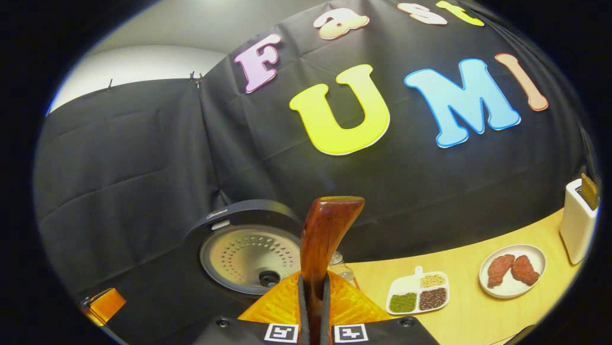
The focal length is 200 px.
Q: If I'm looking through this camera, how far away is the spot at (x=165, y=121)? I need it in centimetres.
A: 86.4 centimeters or so.
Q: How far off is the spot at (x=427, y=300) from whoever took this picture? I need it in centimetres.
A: I'd estimate 27.9 centimeters.
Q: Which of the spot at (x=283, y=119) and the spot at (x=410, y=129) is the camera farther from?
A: The spot at (x=283, y=119) is deeper.
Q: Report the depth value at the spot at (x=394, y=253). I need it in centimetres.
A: Estimated at 61.6 centimeters.
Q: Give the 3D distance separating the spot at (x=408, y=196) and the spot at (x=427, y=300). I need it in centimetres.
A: roughly 39.5 centimeters
